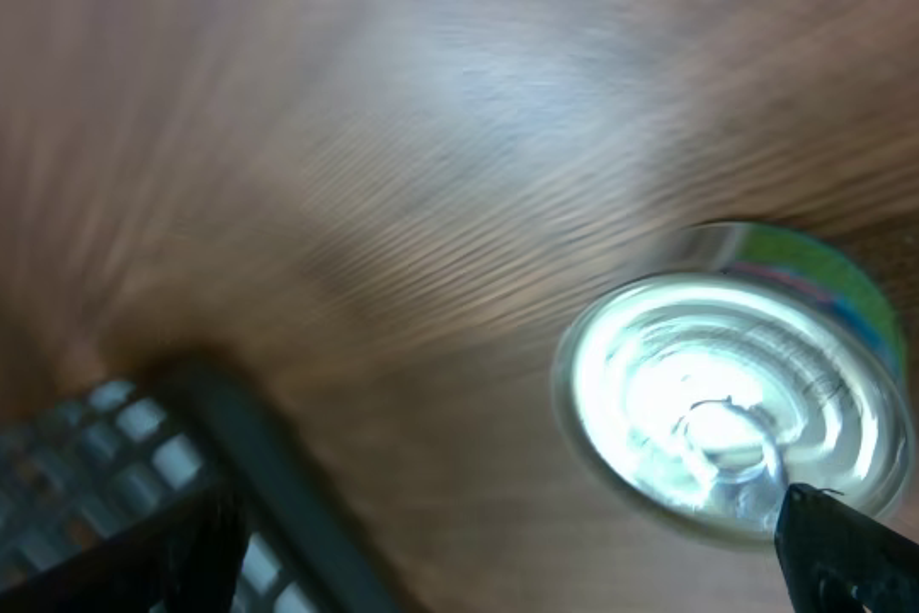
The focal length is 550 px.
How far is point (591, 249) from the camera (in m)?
0.156
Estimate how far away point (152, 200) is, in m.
0.276
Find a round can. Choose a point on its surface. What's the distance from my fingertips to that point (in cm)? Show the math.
Where the fingertips would meet: at (510, 508), depth ≈ 9.5 cm
Round can: at (730, 372), depth ≈ 11.2 cm
Ahead = object depth - fingertip depth = 11.2 - 9.5 = 1.7 cm
Right of the fingertips ≈ 4.5 cm
Down from the fingertips ≈ -2.1 cm
Distance = sqrt(ahead^2 + right^2 + down^2) = sqrt(1.7^2 + 4.5^2 + (-2.1)^2) = 5.2 cm
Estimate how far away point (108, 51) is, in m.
0.236
